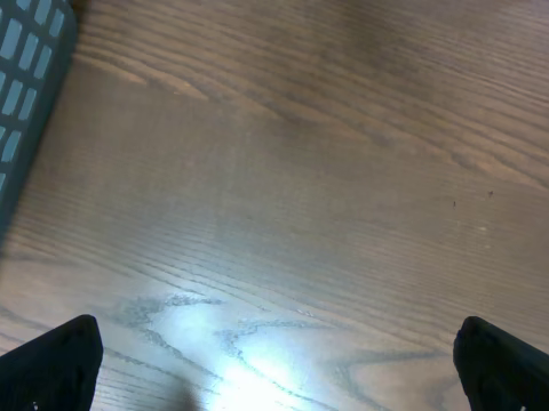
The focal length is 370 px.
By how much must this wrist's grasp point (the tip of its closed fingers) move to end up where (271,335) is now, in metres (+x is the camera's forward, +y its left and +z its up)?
(0.266, 0.003, -0.092)

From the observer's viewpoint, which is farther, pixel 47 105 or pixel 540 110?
pixel 540 110

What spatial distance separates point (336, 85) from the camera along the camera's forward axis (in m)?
0.361

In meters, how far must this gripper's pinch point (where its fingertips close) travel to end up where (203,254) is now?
0.273

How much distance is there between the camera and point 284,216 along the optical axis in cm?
36.1

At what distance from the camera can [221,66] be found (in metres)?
0.359

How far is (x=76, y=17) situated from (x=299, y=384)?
0.417 meters

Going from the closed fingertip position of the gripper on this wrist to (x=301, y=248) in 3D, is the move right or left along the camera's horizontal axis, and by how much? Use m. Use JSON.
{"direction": "right", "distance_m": 0.026}

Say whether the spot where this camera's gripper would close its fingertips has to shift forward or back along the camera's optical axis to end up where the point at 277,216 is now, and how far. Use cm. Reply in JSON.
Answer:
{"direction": "forward", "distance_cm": 26.5}

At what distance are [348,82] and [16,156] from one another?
30.5cm

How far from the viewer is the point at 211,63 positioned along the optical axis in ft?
1.177

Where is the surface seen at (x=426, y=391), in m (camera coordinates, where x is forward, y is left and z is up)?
(0.364, -0.150, -0.185)

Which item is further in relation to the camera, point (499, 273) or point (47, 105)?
point (499, 273)

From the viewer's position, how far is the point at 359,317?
0.362m

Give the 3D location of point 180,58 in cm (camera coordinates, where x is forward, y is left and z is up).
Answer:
(35.8, 9.1, 14.2)

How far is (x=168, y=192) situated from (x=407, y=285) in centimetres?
25.0

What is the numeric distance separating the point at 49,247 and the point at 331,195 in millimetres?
276

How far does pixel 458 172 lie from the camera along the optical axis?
0.364 m

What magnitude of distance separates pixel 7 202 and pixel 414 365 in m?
0.412

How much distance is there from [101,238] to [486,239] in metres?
0.377

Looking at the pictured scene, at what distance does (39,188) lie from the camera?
1.167 feet

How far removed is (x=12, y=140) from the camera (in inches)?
11.80

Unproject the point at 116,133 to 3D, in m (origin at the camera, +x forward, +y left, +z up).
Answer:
(0.357, 0.152, 0.070)

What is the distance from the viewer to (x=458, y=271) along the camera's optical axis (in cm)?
36.4

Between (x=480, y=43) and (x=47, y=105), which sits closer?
(x=47, y=105)
